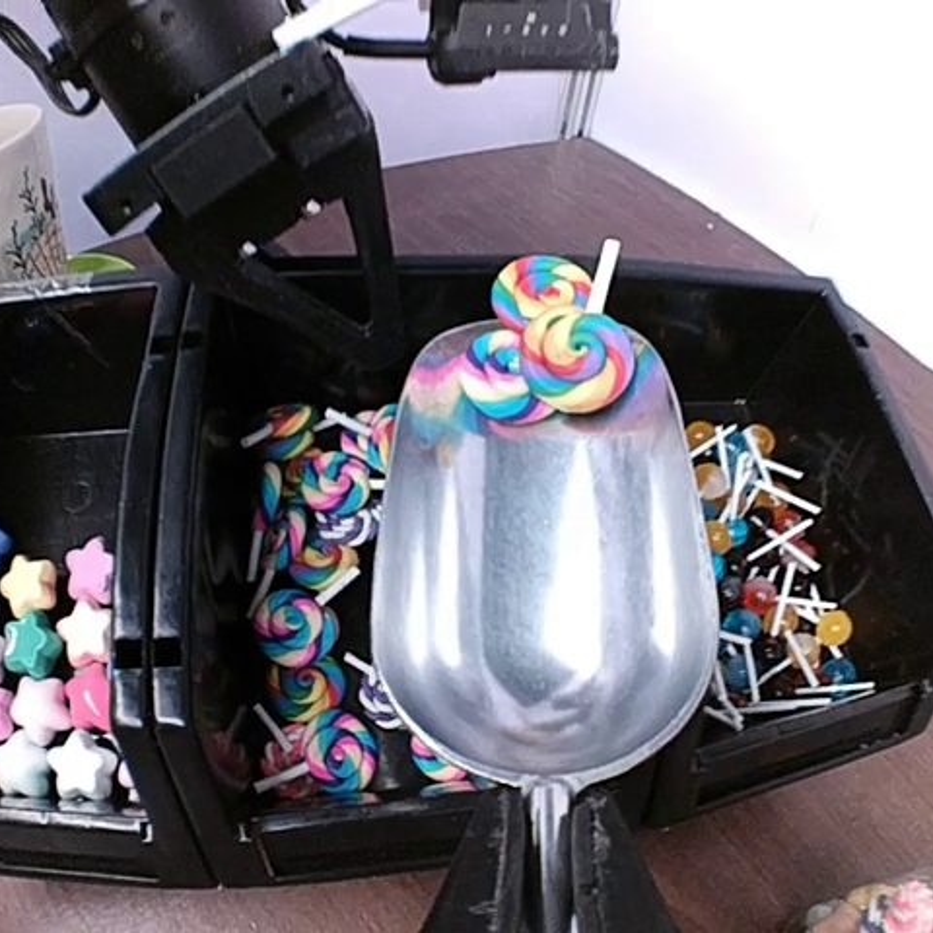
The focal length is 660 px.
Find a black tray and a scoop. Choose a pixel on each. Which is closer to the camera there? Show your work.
Black tray: at (37, 383), depth ≈ 18.9 cm
Scoop: at (549, 607), depth ≈ 11.6 cm
Depths: 11.6 < 18.9
Closer: scoop
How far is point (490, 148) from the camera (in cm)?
66.5
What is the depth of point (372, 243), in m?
0.17
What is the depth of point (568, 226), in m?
0.51
